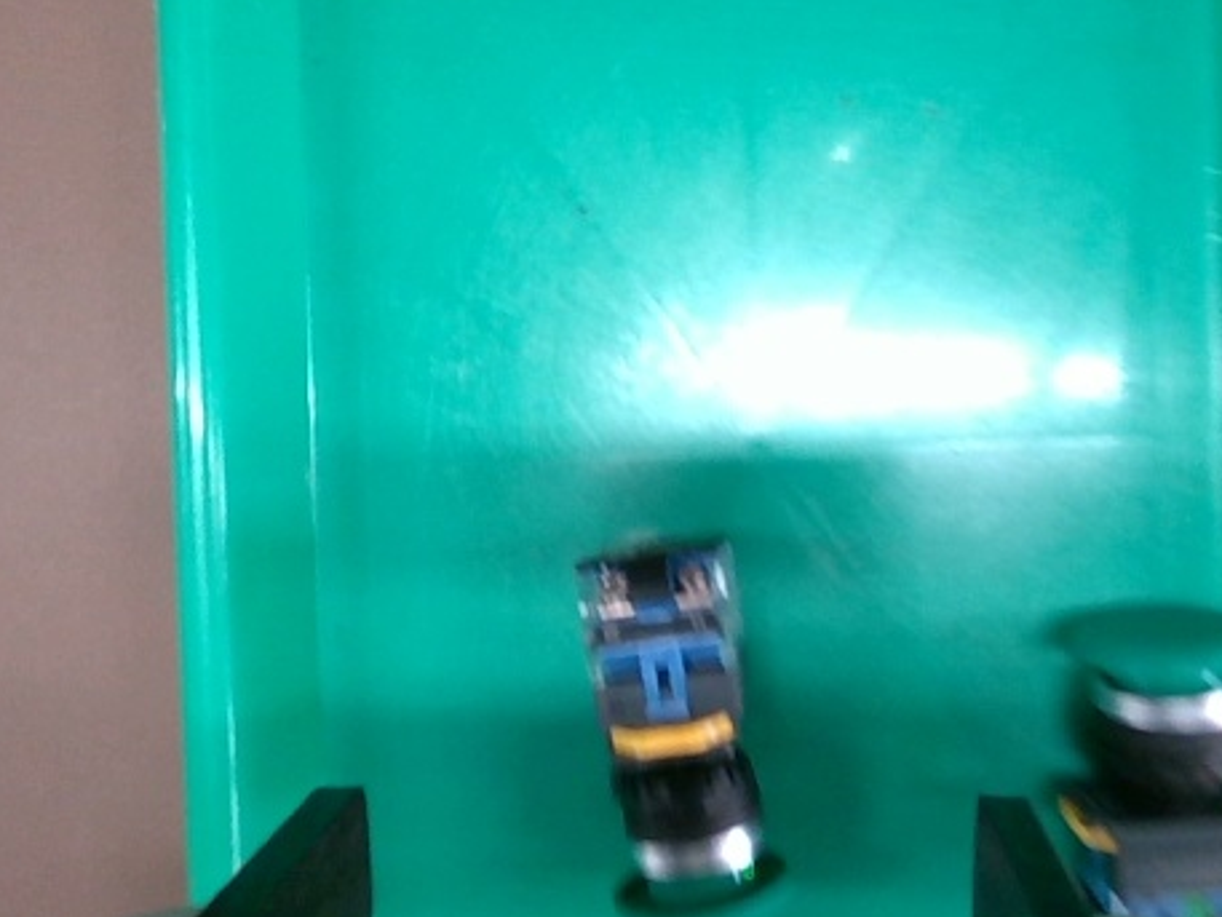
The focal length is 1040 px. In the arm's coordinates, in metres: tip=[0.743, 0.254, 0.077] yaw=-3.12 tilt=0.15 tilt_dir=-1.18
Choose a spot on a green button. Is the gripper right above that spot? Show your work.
Green button: pixel (672, 723)
Spot straight below the gripper: (707, 747)
Gap right in the image ≈ -0.007 m
Gap up in the image ≈ 0.005 m
Image right, in the arm's axes = (cos(yaw), sin(yaw)) = (cos(-3.12), sin(-3.12)) = (-1.000, -0.022)
Image up, in the arm's axes = (-sin(yaw), cos(yaw)) = (0.022, -1.000)
Move = gap right × image right + gap up × image up = -0.007 × (-1.000, -0.022) + 0.005 × (0.022, -1.000) = (0.007, -0.005) m
Goal = tip + move = (0.743, 0.254) + (0.007, -0.005) = (0.750, 0.249) m
Distance to move = √(0.007² + (-0.005)²) = 0.009 m
Lined up (within 0.02 m)? 0.009 < 0.02, so yes
